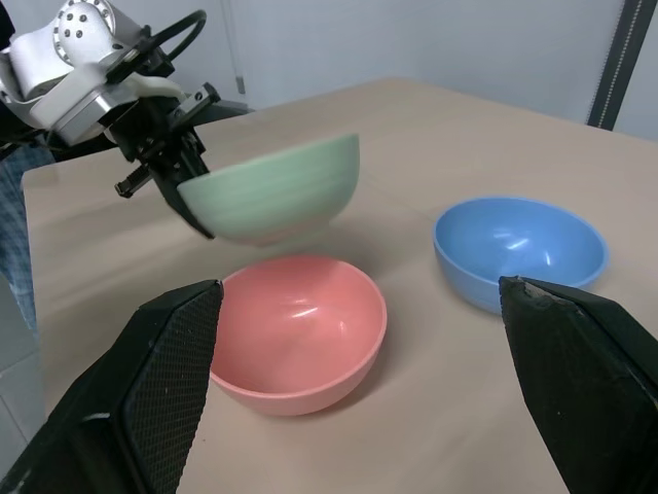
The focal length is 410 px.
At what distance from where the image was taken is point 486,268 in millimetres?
354

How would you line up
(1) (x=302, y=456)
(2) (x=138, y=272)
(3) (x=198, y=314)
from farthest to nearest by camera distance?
(2) (x=138, y=272) → (1) (x=302, y=456) → (3) (x=198, y=314)

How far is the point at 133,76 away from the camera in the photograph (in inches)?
10.43

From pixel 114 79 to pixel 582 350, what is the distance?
0.902 feet

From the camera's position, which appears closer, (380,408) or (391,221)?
(380,408)

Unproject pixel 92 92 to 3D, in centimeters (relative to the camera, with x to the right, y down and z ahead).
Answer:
(-13.9, -9.2, 24.0)

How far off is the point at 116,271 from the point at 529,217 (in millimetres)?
402

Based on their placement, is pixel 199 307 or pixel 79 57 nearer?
pixel 199 307

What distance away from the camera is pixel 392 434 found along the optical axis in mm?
249

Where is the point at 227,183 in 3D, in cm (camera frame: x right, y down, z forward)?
(-5.9, -3.8, 24.7)

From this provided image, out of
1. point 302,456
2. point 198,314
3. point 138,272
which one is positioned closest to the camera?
point 198,314

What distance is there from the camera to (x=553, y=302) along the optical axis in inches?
2.98

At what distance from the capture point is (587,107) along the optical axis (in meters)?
0.83

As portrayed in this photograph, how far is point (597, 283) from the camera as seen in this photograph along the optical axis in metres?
0.34

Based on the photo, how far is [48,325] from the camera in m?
0.35

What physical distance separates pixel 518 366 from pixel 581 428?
0.02 m

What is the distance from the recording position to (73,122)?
0.801 feet

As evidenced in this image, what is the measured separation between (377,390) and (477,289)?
0.337 feet

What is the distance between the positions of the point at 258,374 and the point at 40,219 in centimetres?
40.1

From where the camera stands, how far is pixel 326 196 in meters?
0.27

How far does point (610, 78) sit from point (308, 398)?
90.2 cm

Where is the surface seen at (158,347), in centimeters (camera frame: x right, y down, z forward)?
(-2.7, 1.7, 6.6)

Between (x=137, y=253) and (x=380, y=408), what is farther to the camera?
(x=137, y=253)
